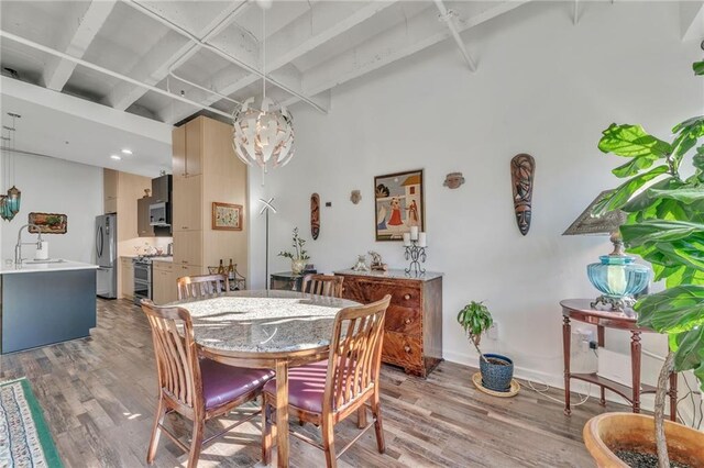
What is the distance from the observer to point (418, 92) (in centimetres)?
317

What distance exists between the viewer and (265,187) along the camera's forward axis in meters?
4.71

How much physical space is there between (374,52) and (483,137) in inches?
55.6

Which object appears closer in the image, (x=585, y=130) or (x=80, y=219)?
(x=585, y=130)

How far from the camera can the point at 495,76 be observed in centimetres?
272

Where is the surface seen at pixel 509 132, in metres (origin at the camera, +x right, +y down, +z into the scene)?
(1.45, -0.93, 2.65)

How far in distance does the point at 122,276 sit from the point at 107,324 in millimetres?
2099

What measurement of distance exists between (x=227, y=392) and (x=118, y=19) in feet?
11.5

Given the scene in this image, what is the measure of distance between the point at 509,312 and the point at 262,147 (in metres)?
2.53

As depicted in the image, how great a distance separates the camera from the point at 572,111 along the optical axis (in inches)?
93.4

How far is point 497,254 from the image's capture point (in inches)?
106

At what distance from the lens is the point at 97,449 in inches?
66.7

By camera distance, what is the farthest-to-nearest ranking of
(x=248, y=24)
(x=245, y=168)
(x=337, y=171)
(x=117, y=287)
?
(x=117, y=287) > (x=245, y=168) > (x=337, y=171) > (x=248, y=24)

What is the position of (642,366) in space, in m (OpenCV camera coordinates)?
(2.10, 0.96, 2.08)

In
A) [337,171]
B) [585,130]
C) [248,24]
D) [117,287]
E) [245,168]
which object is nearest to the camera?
[585,130]

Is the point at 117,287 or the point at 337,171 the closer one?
the point at 337,171

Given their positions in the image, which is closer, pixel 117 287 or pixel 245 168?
pixel 245 168

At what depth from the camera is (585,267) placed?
2293 millimetres

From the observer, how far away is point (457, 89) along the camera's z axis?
9.61ft

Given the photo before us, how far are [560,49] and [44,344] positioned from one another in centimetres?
616

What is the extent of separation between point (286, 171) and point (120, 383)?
10.3 ft

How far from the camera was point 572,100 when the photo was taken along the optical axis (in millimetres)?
2373

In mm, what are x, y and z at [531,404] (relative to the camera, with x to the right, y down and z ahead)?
(1350, 1284, 2162)
